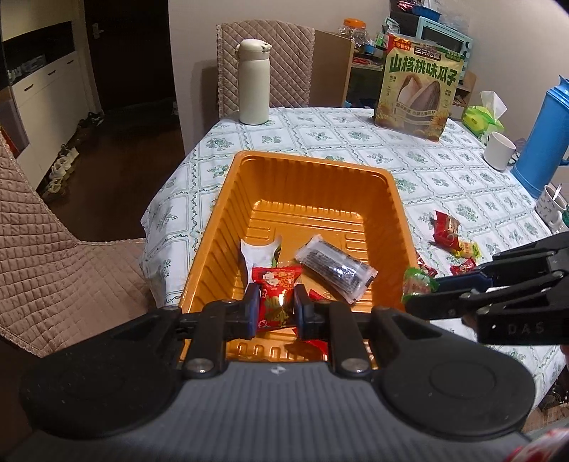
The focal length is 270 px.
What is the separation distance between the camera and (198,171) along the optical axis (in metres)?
0.422

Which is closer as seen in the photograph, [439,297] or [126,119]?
[439,297]

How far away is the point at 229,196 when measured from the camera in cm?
28.8

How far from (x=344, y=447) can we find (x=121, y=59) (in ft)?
10.188

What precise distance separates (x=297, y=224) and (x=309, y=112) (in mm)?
389

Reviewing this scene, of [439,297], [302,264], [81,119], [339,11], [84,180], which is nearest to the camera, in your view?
[439,297]

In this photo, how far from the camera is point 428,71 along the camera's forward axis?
1.478ft

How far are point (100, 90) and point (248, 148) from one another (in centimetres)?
289.9

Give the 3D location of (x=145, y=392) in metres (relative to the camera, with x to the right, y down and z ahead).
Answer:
(-0.030, 0.037, 0.045)

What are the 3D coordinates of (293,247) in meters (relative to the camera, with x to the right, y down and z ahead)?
(0.020, 0.028, 0.323)

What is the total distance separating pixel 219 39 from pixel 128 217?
1.049 metres

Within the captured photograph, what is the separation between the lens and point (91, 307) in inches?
21.78

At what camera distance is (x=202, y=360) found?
0.061m

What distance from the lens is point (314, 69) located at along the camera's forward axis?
1234 millimetres

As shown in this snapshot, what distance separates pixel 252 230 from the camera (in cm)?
33.8

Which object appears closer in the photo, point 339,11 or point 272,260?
point 272,260

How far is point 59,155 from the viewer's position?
5.278 ft

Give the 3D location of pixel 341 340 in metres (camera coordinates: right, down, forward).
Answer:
(0.019, 0.034, 0.072)

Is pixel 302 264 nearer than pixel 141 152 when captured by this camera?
Yes

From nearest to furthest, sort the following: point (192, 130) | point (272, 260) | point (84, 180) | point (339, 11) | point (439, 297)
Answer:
1. point (439, 297)
2. point (272, 260)
3. point (339, 11)
4. point (192, 130)
5. point (84, 180)

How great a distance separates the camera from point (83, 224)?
50.82 inches

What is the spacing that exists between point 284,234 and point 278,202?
0.191 feet

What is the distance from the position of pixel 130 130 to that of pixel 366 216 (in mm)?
2409
